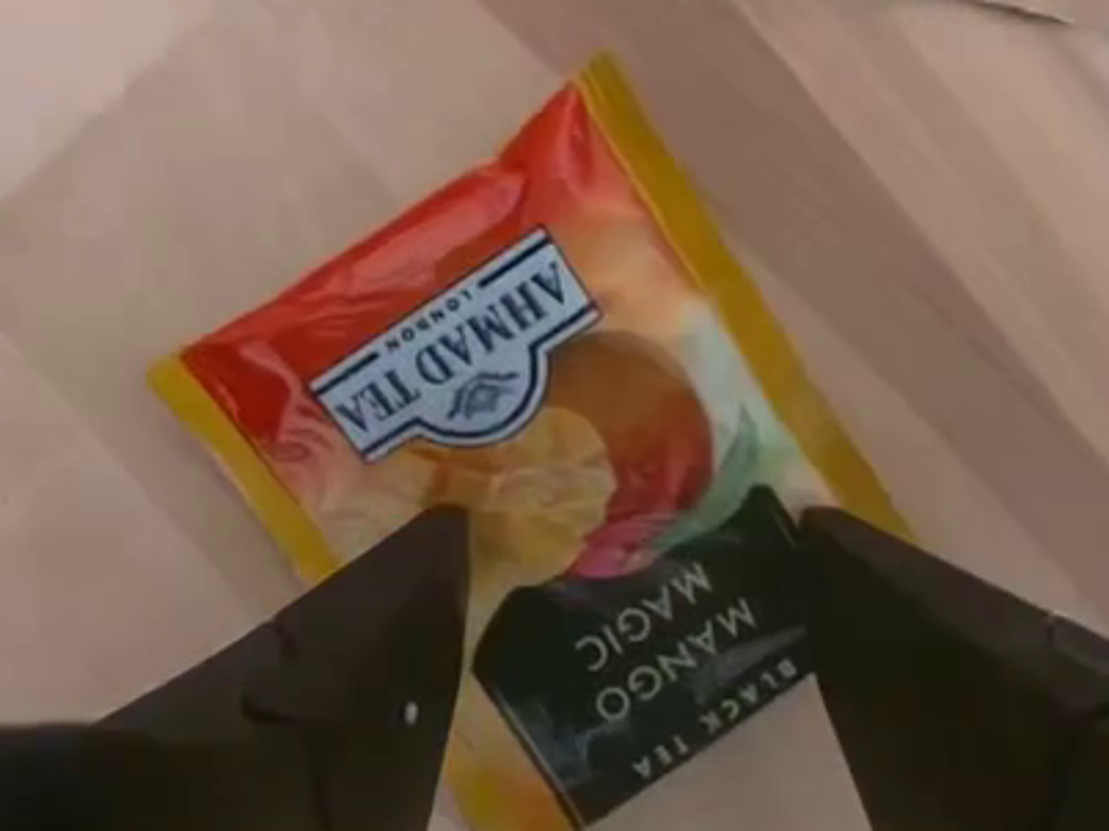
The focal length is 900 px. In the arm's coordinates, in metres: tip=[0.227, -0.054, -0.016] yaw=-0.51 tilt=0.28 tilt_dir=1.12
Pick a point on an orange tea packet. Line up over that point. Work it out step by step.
Orange tea packet: pixel (513, 416)
Going straight down, the gripper lands at: (643, 545)
Offset right in the image ~ -0.015 m
Offset up in the image ~ 0.016 m
Image right, in the arm's axes = (cos(yaw), sin(yaw)) = (cos(-0.51), sin(-0.51)) = (0.873, -0.488)
Image up, in the arm's axes = (-sin(yaw), cos(yaw)) = (0.488, 0.873)
Move = offset right * image right + offset up * image up = -0.015 * (0.873, -0.488) + 0.016 * (0.488, 0.873) = (-0.005, 0.021) m
Goal = tip + move = (0.227, -0.054) + (-0.005, 0.021) = (0.222, -0.033) m
Distance to move = sqrt((-0.005)**2 + 0.021**2) = 0.022 m
Lined up before moving (within 0.02 m)? 0.022 >= 0.02, so no
